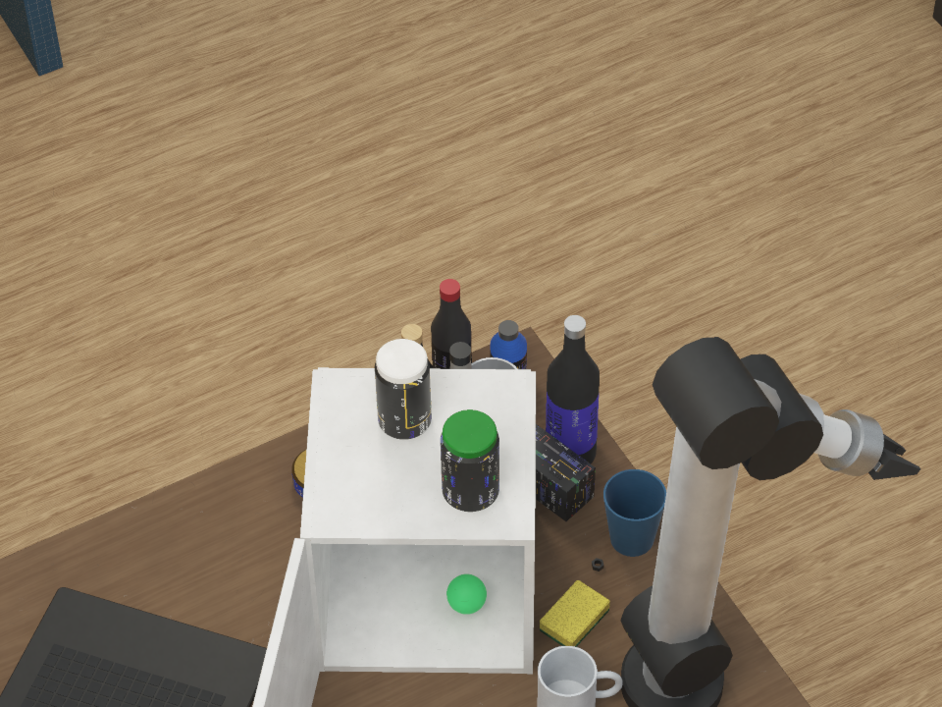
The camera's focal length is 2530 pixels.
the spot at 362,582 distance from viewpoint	3.6 m
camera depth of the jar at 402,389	3.3 m
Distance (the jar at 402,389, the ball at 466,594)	0.4 m
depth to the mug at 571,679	3.5 m
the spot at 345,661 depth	3.5 m
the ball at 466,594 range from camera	3.5 m
